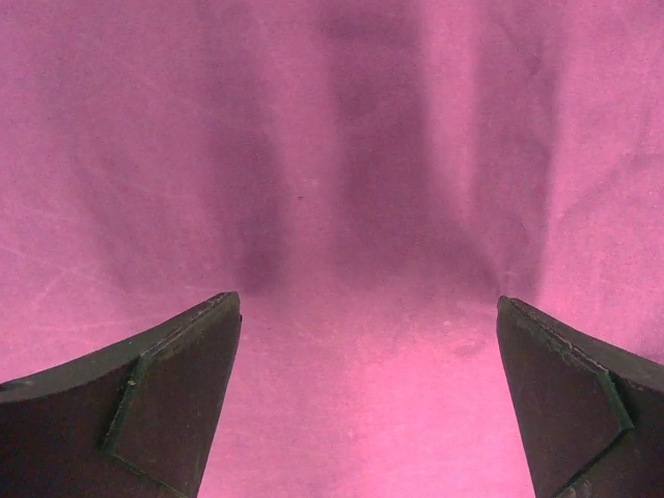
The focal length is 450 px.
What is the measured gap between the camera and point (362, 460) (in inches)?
7.48

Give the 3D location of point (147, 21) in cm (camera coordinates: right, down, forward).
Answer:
(-5.0, -6.2, 12.7)

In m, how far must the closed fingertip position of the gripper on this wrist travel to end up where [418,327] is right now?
0.024

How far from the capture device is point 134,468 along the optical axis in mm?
88

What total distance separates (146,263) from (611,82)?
15.6 cm

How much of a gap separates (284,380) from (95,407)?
104 mm

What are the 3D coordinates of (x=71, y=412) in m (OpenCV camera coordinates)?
(-0.039, 0.025, 0.070)

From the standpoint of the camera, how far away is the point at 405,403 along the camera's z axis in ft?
0.573

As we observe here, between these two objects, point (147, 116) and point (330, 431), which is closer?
point (147, 116)

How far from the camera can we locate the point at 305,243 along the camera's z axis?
0.150 m

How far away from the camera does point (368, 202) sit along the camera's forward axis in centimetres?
14.2

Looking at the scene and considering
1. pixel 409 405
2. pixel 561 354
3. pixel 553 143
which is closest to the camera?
pixel 561 354

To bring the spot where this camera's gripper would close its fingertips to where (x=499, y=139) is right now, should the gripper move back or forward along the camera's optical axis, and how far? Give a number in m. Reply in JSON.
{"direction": "back", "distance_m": 0.020}

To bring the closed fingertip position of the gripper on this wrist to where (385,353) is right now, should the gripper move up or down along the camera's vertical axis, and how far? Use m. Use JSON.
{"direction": "down", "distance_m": 0.020}

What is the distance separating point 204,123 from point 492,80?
0.084m

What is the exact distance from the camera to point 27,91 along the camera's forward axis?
5.47 inches

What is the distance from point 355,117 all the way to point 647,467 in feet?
0.351

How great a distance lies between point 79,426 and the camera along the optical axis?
0.238 ft

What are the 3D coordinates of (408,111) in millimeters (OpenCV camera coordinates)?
(22, -40, 129)

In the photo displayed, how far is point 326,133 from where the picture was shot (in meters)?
0.134

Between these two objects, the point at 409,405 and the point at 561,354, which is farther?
the point at 409,405

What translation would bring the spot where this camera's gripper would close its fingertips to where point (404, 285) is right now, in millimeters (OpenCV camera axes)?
(13, -6, 4)

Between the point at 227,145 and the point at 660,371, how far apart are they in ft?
0.405

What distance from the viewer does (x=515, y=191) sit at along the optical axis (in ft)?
0.442

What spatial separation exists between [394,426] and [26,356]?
0.146 m

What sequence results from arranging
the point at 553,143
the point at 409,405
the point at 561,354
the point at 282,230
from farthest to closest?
1. the point at 409,405
2. the point at 282,230
3. the point at 553,143
4. the point at 561,354

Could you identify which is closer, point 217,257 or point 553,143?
point 553,143
